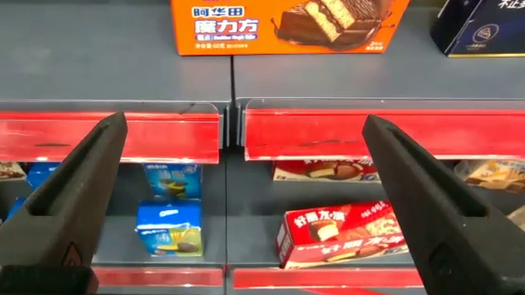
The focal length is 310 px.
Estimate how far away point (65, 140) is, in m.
0.238
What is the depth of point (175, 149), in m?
0.247
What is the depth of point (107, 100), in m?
0.234
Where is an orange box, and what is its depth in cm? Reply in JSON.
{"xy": [259, 8], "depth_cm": 23.6}
